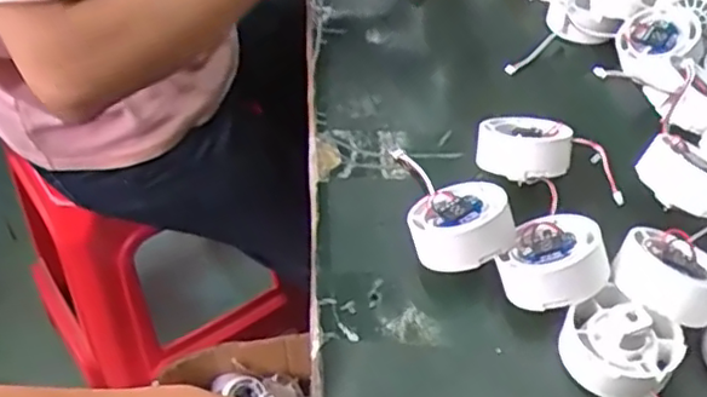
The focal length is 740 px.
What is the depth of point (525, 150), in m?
0.434
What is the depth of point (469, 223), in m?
0.392
